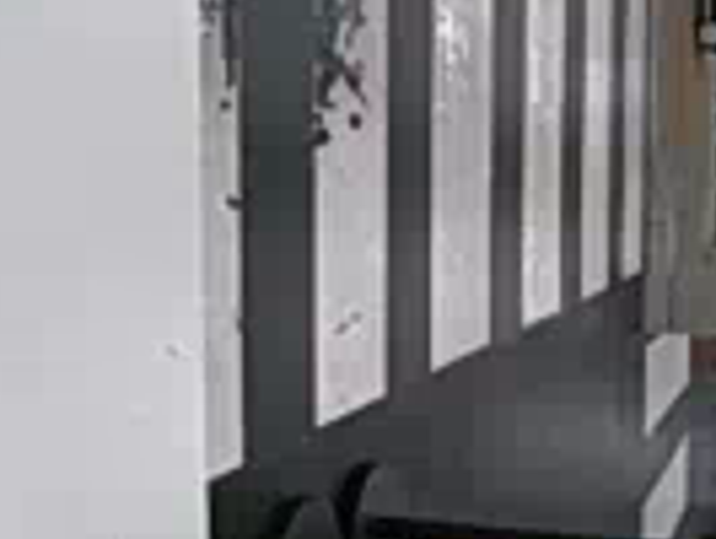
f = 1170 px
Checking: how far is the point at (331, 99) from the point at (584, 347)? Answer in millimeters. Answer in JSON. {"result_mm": 2806}
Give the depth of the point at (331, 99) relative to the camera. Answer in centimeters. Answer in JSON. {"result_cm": 260.8}
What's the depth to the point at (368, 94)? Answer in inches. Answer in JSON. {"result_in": 110.0}
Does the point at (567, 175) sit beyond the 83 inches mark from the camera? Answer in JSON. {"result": true}
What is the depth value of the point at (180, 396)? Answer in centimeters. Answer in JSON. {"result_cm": 66.3}
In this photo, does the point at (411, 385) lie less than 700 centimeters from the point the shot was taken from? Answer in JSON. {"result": true}
